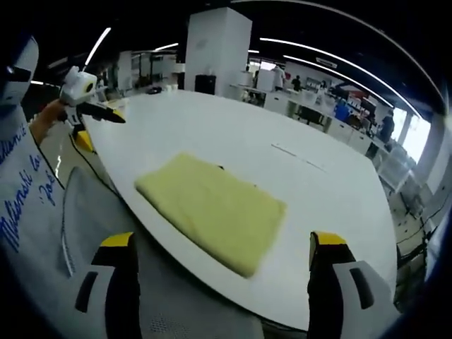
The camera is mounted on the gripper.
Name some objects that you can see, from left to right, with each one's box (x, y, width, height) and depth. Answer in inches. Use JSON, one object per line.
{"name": "yellow folded cloth", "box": [135, 153, 151, 124], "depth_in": 12.4}
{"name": "white cabinet", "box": [263, 93, 26, 22], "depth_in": 86.7}
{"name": "white cabinet", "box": [327, 119, 26, 25], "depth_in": 68.1}

